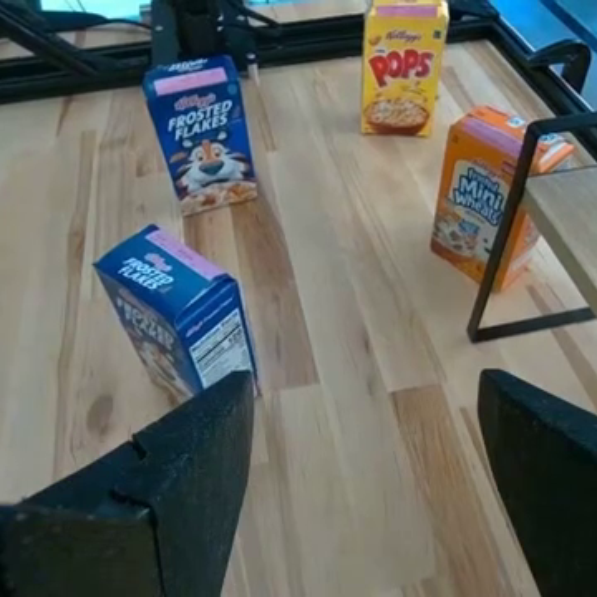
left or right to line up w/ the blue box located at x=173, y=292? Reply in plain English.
Easy: left.
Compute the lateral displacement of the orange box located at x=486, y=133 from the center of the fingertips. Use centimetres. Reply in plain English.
From here, 9.8 cm to the right.
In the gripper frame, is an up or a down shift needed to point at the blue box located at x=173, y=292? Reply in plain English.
It's down.
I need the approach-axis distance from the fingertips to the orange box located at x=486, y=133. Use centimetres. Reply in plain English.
It's 27.8 cm.
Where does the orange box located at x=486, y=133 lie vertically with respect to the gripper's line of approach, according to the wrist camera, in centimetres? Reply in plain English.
Should be 3.4 cm up.
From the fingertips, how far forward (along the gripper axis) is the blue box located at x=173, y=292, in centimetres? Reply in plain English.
16.4 cm in the pointing direction.
